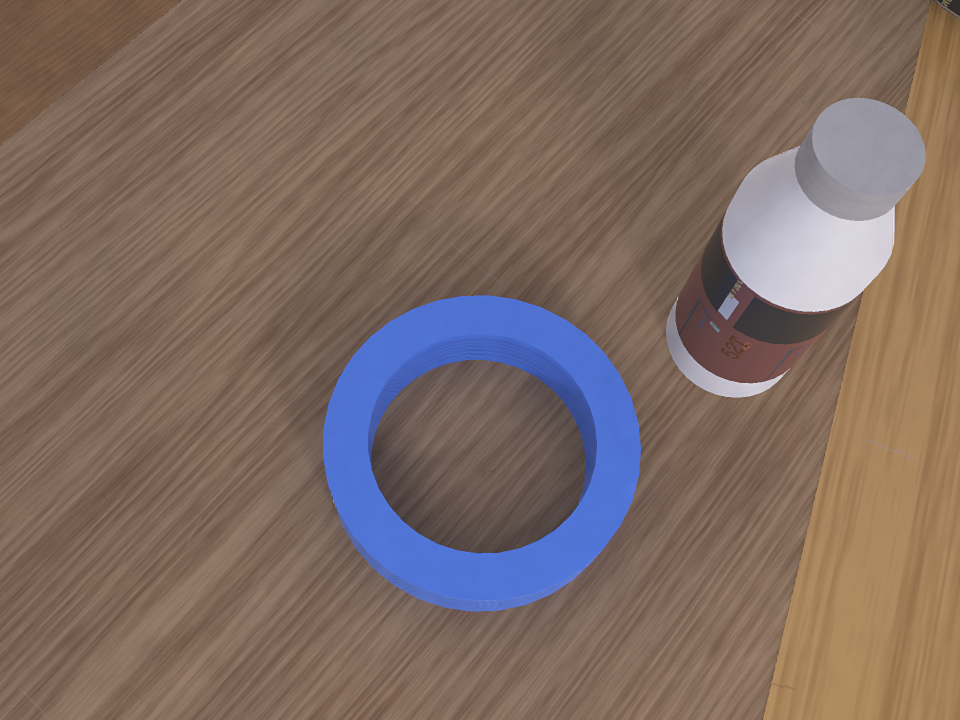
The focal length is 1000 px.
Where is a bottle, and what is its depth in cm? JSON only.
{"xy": [795, 248], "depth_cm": 28.0}
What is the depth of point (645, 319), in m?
0.378
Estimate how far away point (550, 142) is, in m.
0.406
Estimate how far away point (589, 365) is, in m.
0.344
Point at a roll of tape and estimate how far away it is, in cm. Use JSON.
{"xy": [527, 351], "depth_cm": 35.1}
